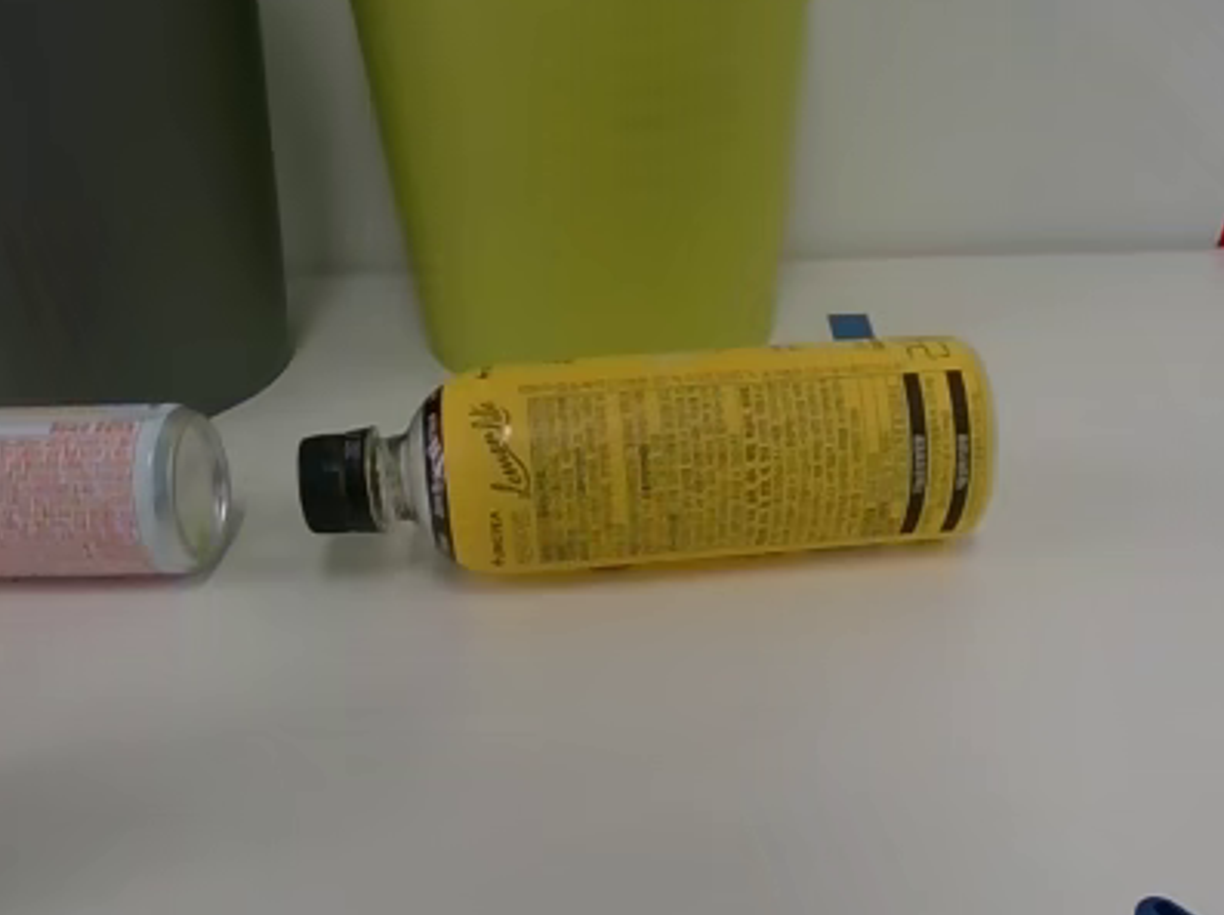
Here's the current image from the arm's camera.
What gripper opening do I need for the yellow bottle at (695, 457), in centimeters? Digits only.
6.3
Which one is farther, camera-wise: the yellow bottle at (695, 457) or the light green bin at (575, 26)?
light green bin
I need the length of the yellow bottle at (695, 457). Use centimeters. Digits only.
20.3
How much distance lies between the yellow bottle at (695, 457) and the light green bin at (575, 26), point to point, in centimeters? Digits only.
17.1
